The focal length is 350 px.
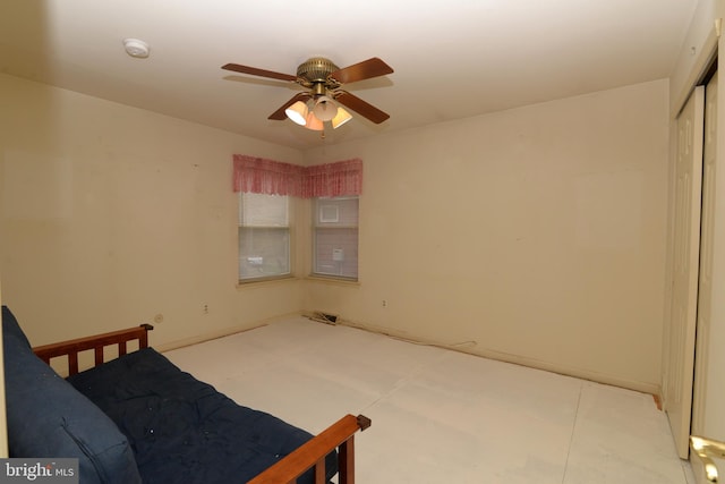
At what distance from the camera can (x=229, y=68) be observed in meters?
1.92

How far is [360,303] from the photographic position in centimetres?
446

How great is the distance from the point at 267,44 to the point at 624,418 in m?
3.40

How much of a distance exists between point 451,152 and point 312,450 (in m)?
3.16

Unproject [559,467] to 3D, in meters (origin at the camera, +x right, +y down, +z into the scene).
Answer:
(1.06, 1.22, 1.90)

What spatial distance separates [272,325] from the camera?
178 inches

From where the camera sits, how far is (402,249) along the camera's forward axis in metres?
4.07

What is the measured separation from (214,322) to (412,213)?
2.60 metres

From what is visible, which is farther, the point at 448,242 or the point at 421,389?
the point at 448,242

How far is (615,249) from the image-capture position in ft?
9.30

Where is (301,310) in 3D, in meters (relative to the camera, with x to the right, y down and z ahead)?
(-0.88, 0.99, 5.09)

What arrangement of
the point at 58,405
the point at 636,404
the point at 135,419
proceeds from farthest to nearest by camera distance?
the point at 636,404, the point at 135,419, the point at 58,405

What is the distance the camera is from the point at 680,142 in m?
2.30

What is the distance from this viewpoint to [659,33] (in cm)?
207

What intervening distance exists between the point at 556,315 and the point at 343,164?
2.89 metres

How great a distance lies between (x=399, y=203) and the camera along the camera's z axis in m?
4.08

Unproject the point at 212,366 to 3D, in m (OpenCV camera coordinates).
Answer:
(-1.36, 1.13, 3.18)

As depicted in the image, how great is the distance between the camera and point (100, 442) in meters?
0.88

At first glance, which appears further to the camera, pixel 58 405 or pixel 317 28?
pixel 317 28

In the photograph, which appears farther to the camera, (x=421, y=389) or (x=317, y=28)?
(x=421, y=389)

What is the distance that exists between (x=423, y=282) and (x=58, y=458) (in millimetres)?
3386

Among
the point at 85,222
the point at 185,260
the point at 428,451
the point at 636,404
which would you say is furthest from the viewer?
the point at 185,260

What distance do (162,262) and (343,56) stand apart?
2723 mm
